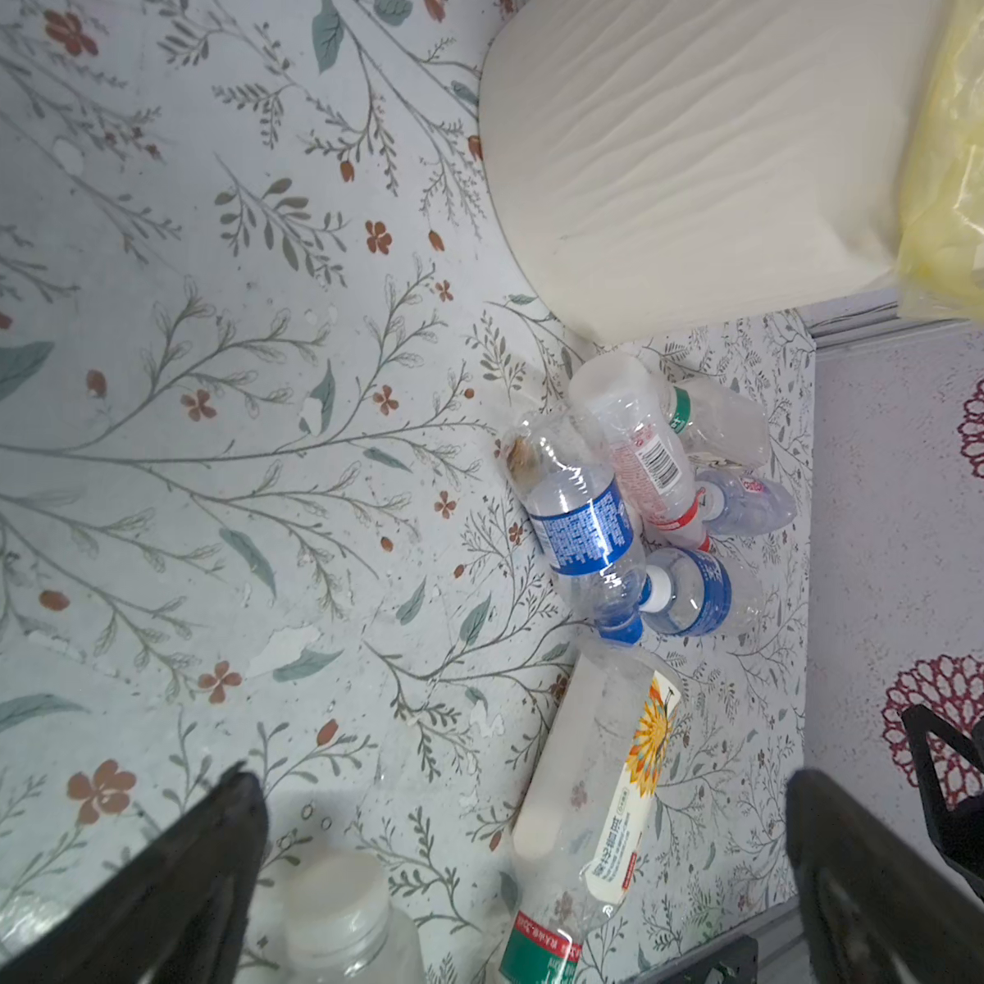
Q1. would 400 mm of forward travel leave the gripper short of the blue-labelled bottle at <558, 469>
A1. nope

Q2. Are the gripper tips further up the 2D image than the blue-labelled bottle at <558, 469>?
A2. nope

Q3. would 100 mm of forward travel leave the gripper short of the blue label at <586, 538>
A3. yep

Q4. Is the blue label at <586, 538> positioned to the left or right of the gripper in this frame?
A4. right

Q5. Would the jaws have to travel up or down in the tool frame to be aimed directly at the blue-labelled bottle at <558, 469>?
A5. down

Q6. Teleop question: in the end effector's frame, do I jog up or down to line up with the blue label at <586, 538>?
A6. down

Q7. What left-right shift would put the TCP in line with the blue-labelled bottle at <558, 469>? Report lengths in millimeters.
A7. 19 mm right

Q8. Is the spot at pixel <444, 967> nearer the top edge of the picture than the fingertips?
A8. nope

